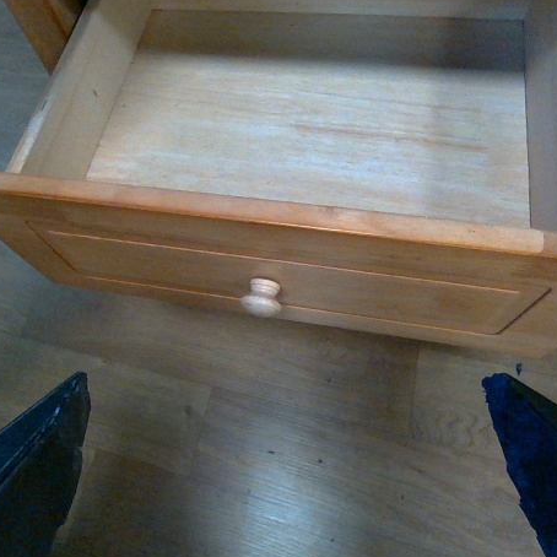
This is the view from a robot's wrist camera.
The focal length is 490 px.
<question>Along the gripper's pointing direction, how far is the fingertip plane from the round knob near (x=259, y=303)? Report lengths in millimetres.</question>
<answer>It's 163 mm.</answer>
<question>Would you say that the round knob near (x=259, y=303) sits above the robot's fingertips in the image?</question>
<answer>Yes.</answer>
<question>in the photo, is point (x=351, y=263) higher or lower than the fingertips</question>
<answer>In the photo, point (x=351, y=263) appears higher than the fingertips.</answer>
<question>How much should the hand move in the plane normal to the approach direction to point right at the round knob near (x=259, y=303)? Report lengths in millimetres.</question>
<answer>The gripper should go 3 mm to the right and 87 mm down.</answer>
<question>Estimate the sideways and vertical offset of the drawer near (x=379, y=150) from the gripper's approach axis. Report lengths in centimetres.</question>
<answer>The in-plane displacement from the gripper axis to the drawer near (x=379, y=150) amounts to 9.7 cm to the right and 3.3 cm down.</answer>
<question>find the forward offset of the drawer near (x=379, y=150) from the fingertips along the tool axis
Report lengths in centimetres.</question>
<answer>Looks like 29.2 cm.</answer>
